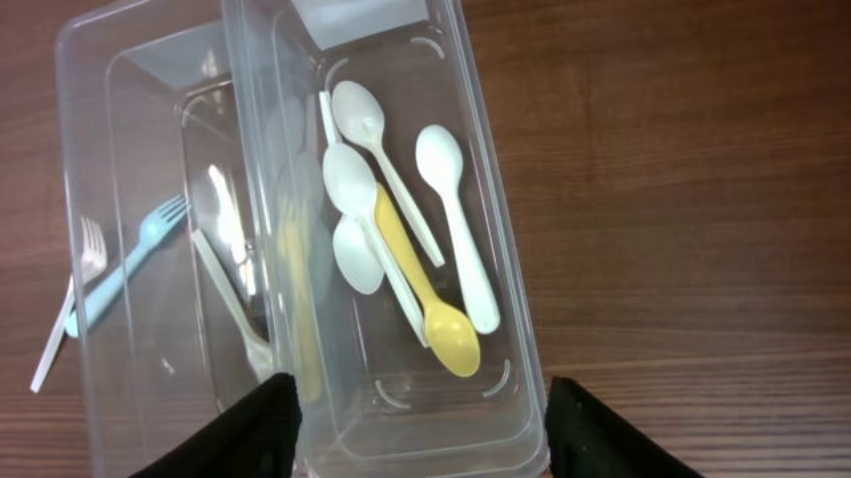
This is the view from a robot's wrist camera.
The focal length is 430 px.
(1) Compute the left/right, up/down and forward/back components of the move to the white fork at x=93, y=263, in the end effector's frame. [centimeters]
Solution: Measured from the fingertips in the gripper frame, the white fork at x=93, y=263 lies 29.2cm to the left, 10.7cm down and 26.0cm forward.
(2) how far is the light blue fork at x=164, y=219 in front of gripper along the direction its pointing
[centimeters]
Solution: It's 26.9cm.
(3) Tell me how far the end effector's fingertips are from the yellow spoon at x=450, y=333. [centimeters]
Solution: About 20.7cm from the yellow spoon at x=450, y=333.
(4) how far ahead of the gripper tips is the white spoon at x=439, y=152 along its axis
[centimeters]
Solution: About 23.8cm, forward only.
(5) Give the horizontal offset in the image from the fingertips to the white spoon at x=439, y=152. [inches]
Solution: It's 0.4in to the right.
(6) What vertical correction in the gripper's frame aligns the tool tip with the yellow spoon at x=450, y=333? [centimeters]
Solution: The up/down move of the end effector in its own frame that lines it up with the yellow spoon at x=450, y=333 is 11.3cm down.
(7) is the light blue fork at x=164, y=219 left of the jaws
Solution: yes
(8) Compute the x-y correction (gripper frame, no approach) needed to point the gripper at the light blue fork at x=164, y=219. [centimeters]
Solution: Move the gripper 22.4cm to the left and 6.8cm down.
